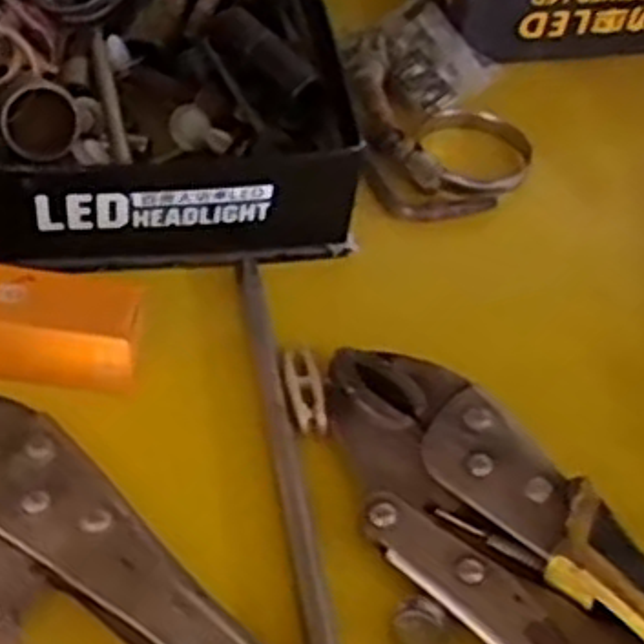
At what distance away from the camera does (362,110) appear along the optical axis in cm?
44.7

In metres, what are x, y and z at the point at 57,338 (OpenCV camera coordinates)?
(-0.083, 0.005, 0.332)

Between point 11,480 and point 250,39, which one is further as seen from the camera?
point 250,39

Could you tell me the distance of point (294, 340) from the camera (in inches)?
14.84

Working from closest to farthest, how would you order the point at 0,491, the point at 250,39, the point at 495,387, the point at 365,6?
the point at 0,491 → the point at 495,387 → the point at 250,39 → the point at 365,6

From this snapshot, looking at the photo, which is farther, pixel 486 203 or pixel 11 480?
pixel 486 203

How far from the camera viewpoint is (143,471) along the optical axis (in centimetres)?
33.9

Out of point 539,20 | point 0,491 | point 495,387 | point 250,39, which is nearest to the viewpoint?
point 0,491

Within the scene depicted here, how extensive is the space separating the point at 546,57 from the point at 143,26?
0.633 ft

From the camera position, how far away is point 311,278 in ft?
1.29

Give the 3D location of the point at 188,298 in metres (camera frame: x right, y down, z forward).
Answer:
(-0.049, -0.009, 0.389)

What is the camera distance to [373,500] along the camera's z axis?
324 millimetres

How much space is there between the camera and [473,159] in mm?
452

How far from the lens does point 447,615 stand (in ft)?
1.00

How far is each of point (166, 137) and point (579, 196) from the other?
0.17m

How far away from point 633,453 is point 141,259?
0.602 ft

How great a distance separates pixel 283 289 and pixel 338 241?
0.03 meters

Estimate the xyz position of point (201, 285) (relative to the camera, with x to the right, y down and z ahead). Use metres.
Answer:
(-0.044, -0.014, 0.390)

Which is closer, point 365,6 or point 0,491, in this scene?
point 0,491

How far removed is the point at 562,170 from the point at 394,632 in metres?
0.22

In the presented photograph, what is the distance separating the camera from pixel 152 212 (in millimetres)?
370

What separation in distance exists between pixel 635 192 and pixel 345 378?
0.586ft

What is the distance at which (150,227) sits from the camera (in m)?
0.38
